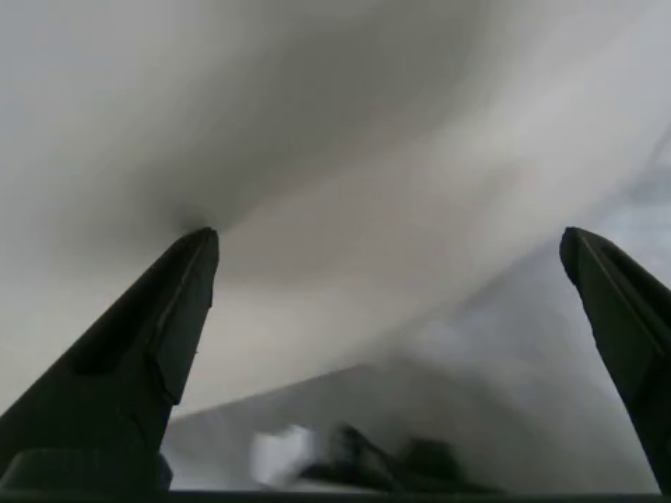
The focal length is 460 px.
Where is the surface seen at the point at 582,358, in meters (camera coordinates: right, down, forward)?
(0.334, 0.145, 0.600)

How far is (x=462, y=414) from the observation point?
658mm

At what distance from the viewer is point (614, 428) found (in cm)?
57.5

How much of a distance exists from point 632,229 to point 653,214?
0.032 m

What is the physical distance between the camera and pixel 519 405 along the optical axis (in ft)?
2.056

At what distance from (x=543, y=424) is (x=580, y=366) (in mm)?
95

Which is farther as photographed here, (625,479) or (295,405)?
(295,405)

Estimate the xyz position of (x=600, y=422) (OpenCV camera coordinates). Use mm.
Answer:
(350, 227, 583)

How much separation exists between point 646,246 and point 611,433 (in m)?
0.250

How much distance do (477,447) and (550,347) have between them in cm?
17.9

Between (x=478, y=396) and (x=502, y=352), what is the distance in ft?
0.237

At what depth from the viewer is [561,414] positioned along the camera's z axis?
1.981 ft

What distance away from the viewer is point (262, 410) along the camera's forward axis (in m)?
0.775

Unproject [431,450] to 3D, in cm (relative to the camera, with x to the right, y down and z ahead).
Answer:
(14.2, 29.6, 66.9)

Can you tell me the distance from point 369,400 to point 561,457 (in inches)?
11.09

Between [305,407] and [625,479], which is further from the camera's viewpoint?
[305,407]

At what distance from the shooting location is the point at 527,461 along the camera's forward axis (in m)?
0.615

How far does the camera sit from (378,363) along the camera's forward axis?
2.361 feet

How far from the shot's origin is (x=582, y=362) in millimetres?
599

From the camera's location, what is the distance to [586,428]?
0.589 meters
